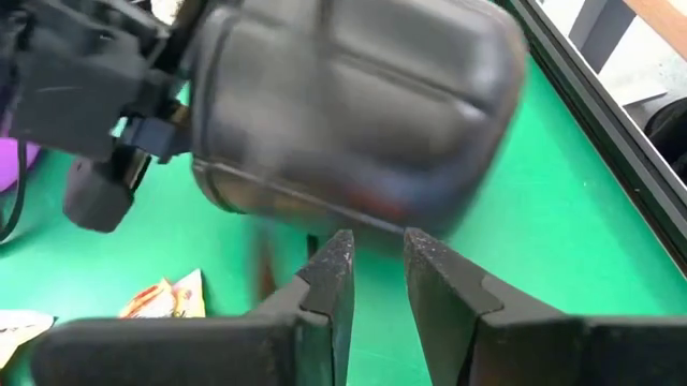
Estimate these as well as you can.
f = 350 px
depth excess of the point at (x=52, y=228) over the point at (x=645, y=257)	11 centimetres
the point at (x=212, y=271) range from camera	28 centimetres
the point at (x=209, y=120) depth	16 centimetres
d(the point at (x=174, y=25), the point at (x=212, y=271))	18 centimetres
